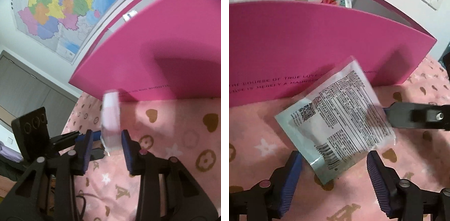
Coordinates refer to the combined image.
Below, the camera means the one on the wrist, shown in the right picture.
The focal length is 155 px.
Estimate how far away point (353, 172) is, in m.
0.129
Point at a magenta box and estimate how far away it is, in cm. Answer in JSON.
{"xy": [296, 56], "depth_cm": 11.9}
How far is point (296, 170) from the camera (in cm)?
9.8
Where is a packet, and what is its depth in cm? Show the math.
Position in the image: (337, 120)
Edges: (296, 147), (376, 97)
Size in the image = √((376 - 296)² + (147 - 97)²) = 94 px
Physical size ≈ 7.7 cm
Distance = focal length × physical size / size in the image = 155 × 7.7 / 94 = 12.7 cm
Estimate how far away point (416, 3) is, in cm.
38.3
